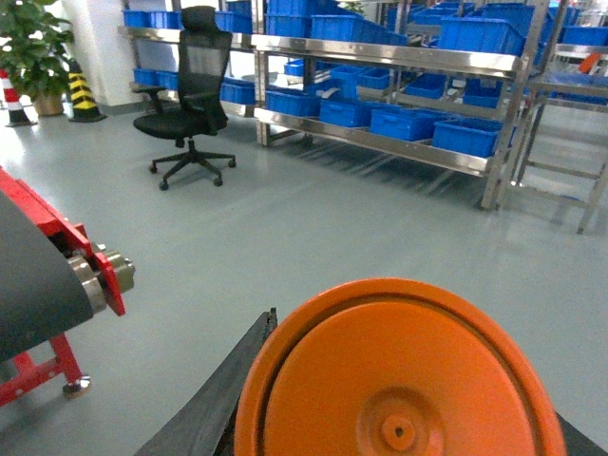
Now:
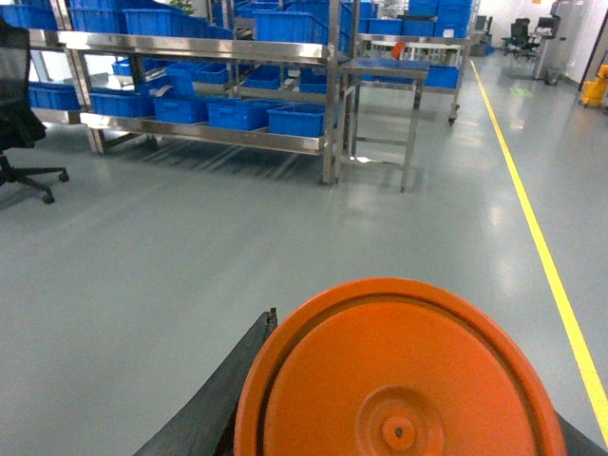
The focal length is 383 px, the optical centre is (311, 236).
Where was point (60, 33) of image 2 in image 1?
[253, 36]
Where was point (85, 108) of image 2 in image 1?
[259, 104]
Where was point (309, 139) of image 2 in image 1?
[475, 158]
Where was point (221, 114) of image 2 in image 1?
[385, 121]
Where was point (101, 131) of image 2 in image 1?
[268, 125]
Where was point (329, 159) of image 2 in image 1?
[493, 182]
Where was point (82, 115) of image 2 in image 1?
[256, 110]
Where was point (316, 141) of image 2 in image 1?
[484, 161]
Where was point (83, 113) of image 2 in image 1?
[257, 108]
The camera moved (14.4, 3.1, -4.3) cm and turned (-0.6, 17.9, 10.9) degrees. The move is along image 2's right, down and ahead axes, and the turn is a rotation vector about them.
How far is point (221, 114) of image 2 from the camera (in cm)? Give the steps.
In image 1: (385, 121)
Lens distortion: small
With the camera's turn undone = (385, 121) rotated by (0.6, -17.9, -10.9) degrees = (241, 116)
Shift in x = 241 − 221 = 20 px
Pixels from centre = 241 − 311 = -70 px
Depth = (focal length × move right − pixels from centre × move ahead) ÷ shift = (383 × 14.4 − (-70) × (-4.3)) ÷ 20 = (5515.2 − 301) ÷ 20 = 5214.2 ÷ 20 = 260.7 cm
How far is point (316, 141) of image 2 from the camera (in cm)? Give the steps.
In image 1: (484, 161)
Lens distortion: small
With the camera's turn undone = (484, 161) rotated by (0.6, -17.9, -10.9) degrees = (339, 145)
Shift in x = 339 − 316 = 23 px
Pixels from centre = 339 − 311 = 28 px
Depth = (focal length × move right − pixels from centre × move ahead) ÷ shift = (383 × 14.4 − 28 × (-4.3)) ÷ 23 = (5515.2 − (-120.4)) ÷ 23 = 5635.6 ÷ 23 = 245.0 cm
